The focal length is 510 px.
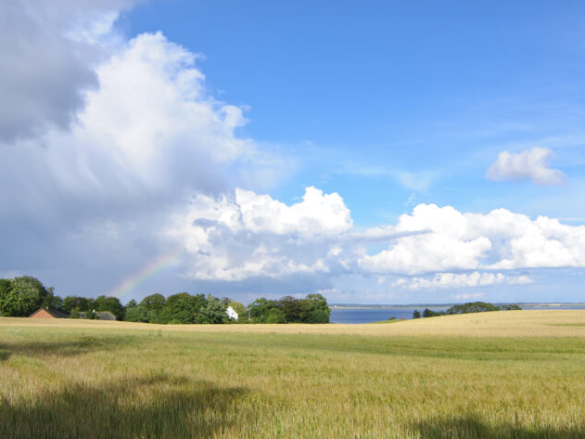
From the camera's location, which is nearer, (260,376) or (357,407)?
(357,407)

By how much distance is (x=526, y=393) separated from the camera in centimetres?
1212

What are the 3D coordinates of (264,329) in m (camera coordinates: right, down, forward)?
(-4.05, 16.82, 77.61)

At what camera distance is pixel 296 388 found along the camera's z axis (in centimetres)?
1281

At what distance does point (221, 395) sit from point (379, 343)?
41247mm

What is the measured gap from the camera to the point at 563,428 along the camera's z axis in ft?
24.5

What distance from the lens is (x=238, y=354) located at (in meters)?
27.4

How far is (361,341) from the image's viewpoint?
53873 millimetres

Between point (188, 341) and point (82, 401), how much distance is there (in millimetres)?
34566

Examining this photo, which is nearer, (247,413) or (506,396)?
(247,413)

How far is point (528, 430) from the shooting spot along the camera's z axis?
7.42 m

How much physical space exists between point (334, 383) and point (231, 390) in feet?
10.7

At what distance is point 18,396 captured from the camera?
1021cm

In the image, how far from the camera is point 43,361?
1915 centimetres

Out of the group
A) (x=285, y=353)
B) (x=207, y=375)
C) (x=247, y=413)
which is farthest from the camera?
(x=285, y=353)

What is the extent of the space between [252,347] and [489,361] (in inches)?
608

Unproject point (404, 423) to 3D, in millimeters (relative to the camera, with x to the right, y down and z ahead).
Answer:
(1726, 3136, 7770)

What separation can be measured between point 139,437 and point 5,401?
413 cm

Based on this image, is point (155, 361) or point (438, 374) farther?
point (155, 361)

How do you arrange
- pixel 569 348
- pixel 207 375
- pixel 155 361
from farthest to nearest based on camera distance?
1. pixel 569 348
2. pixel 155 361
3. pixel 207 375

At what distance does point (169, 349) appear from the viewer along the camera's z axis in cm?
3017

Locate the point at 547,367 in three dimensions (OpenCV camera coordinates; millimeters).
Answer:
(11169, 6541, 21888)

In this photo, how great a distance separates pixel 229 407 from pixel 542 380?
35.0 ft
